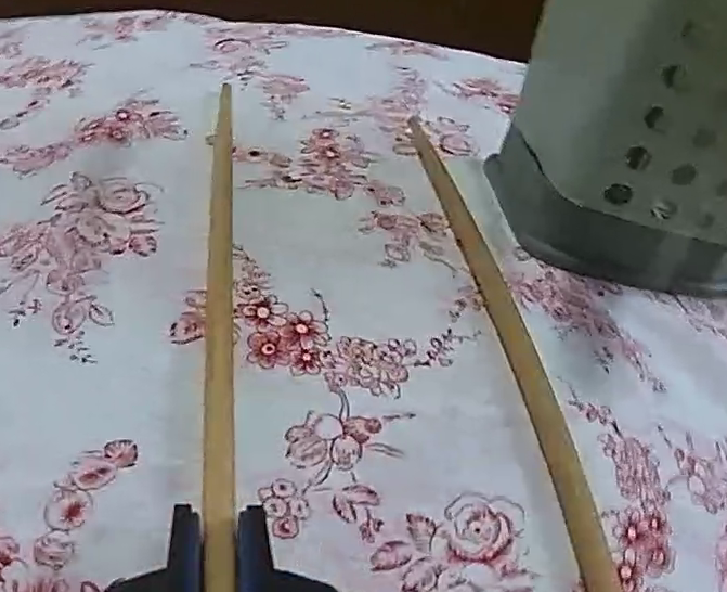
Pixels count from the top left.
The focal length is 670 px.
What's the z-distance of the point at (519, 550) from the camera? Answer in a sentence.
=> I'd say 138 millimetres.
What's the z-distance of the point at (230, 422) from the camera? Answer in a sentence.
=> I'd say 143 millimetres.
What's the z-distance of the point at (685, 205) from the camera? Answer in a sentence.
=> I'd say 199 millimetres.
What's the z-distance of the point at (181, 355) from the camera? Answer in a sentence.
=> I'd say 154 millimetres.
